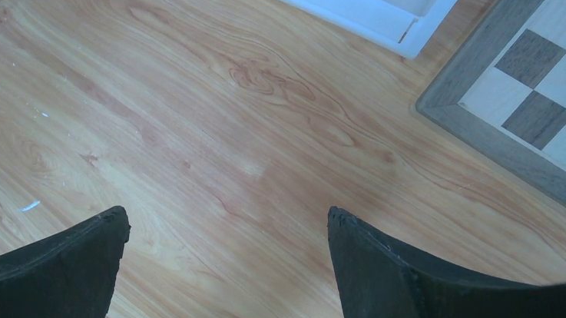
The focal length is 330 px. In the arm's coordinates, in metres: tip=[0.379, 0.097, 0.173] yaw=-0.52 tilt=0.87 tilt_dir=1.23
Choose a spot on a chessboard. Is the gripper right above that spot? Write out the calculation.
Chessboard: pixel (501, 109)
Spot straight below the gripper: (269, 191)
Error right in the image ≈ 0.172 m
Error up in the image ≈ 0.062 m
Image right, in the arm's axes = (cos(yaw), sin(yaw)) = (cos(-0.52), sin(-0.52)) = (0.868, -0.497)
Image up, in the arm's axes = (-sin(yaw), cos(yaw)) = (0.497, 0.868)
Move = error right * image right + error up * image up = 0.172 * (0.868, -0.497) + 0.062 * (0.497, 0.868) = (0.180, -0.032) m
Target = tip + move = (0.379, 0.097) + (0.180, -0.032) = (0.559, 0.065) m
Length of the move = sqrt(0.180^2 + (-0.032)^2) = 0.183 m
Lined up (within 0.02 m)? 0.183 >= 0.02, so no
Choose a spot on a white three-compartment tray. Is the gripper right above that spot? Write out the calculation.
White three-compartment tray: pixel (397, 20)
Spot straight below the gripper: (269, 191)
Error right in the image ≈ 0.099 m
Error up in the image ≈ 0.126 m
Image right, in the arm's axes = (cos(yaw), sin(yaw)) = (cos(-0.52), sin(-0.52)) = (0.868, -0.497)
Image up, in the arm's axes = (-sin(yaw), cos(yaw)) = (0.497, 0.868)
Move = error right * image right + error up * image up = 0.099 * (0.868, -0.497) + 0.126 * (0.497, 0.868) = (0.149, 0.060) m
Target = tip + move = (0.379, 0.097) + (0.149, 0.060) = (0.528, 0.157) m
Length of the move = sqrt(0.149^2 + 0.060^2) = 0.161 m
Lined up (within 0.02 m)? 0.161 >= 0.02, so no
